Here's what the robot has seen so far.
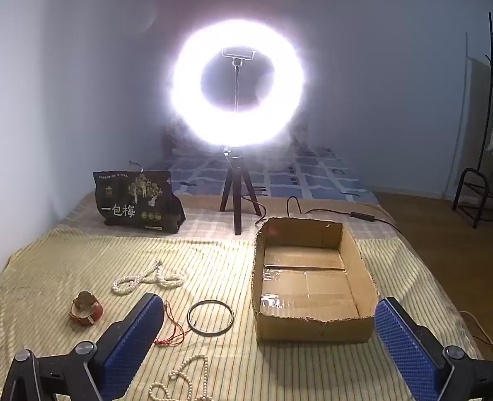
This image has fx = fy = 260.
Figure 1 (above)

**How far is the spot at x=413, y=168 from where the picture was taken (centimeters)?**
~175 cm

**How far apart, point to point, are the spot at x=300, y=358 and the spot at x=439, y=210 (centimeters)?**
~191 cm

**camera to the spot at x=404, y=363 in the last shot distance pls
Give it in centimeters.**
~6 cm

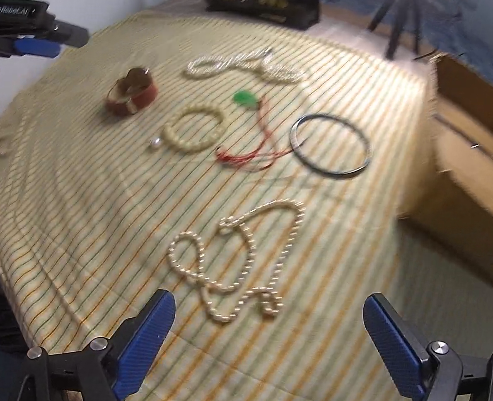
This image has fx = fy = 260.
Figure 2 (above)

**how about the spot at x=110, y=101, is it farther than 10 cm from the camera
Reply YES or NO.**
YES

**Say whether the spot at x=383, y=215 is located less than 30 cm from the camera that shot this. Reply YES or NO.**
YES

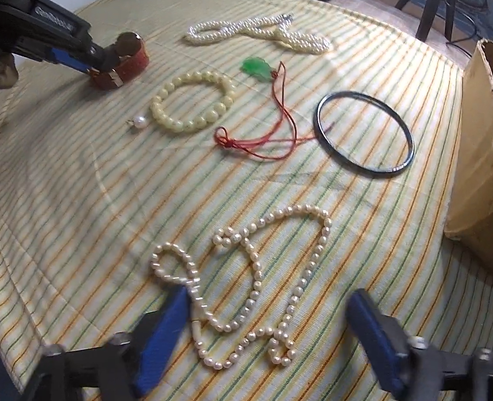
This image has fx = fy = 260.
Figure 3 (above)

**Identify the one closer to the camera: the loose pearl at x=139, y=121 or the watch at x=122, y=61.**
The loose pearl

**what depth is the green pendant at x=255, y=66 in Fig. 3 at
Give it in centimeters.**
~18 cm

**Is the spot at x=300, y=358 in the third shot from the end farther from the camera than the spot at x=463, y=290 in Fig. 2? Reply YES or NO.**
YES

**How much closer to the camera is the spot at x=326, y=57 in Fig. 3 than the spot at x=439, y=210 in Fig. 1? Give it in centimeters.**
137 cm

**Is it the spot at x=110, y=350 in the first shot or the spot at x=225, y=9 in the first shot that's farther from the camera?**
The spot at x=225, y=9 in the first shot

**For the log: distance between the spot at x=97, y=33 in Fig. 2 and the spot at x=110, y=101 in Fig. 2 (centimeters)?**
~34 cm

